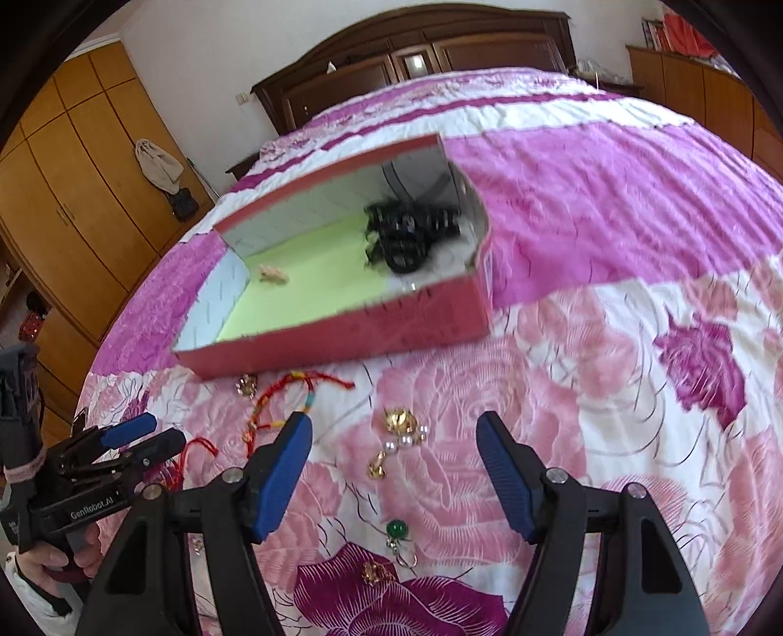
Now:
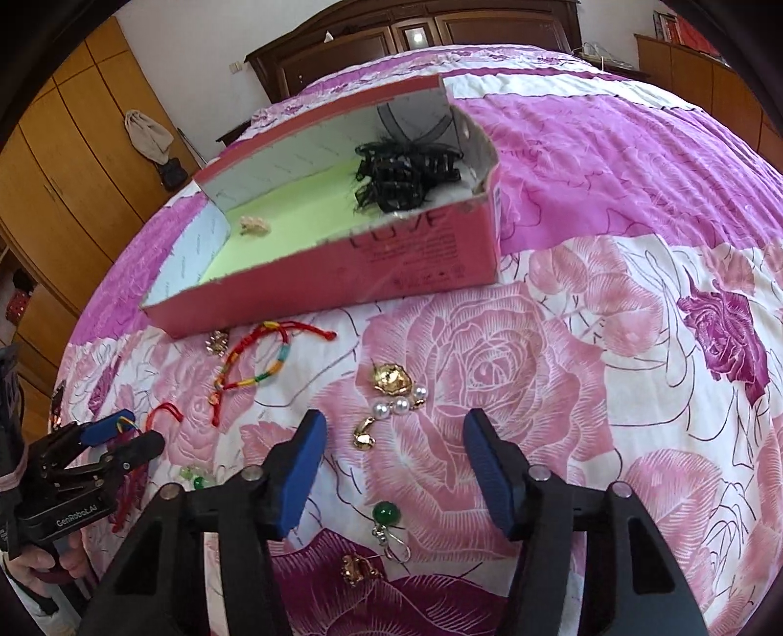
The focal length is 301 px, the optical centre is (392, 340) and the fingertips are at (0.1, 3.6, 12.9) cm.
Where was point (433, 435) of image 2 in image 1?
[432, 463]
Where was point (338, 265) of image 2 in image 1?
[355, 328]
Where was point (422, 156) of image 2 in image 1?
[424, 215]
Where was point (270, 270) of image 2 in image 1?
[296, 332]
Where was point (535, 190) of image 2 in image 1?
[526, 243]
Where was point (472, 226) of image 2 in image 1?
[465, 296]
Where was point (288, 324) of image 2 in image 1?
[312, 374]
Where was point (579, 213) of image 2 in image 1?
[564, 266]
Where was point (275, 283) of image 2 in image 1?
[300, 340]
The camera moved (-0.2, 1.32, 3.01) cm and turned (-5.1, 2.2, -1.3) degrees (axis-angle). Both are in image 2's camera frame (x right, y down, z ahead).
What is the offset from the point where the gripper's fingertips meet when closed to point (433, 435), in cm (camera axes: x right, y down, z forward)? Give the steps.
Match in image 1: (432, 463)
Lens distortion: too large to triangulate
Depth ≈ 11.3 cm
Right of the camera = (x - centre x) × depth / focal length = (433 - 392) × 11.3 / 301 = 1.5 cm
Down from the camera = (y - centre y) × depth / focal length = (435 - 340) × 11.3 / 301 = 3.6 cm
Offset = (right, down, depth) - fingertips = (1.5, 3.6, 11.3) - (0.1, 3.6, 12.9) = (1.4, 0.0, -1.6) cm
Would closing now pinch that exact spot? yes
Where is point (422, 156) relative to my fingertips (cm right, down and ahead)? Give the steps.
Match in image 1: (424, 215)
Lens distortion: too large to triangulate
Depth ≈ 17.7 cm
Right of the camera ≈ 2.0 cm
Down from the camera ≈ -12.5 cm
Offset = (right, down, depth) - fingertips = (2.0, -12.5, 17.7) - (0.1, 3.6, 12.9) = (1.9, -16.1, 4.8) cm
Would closing now pinch that exact spot? no
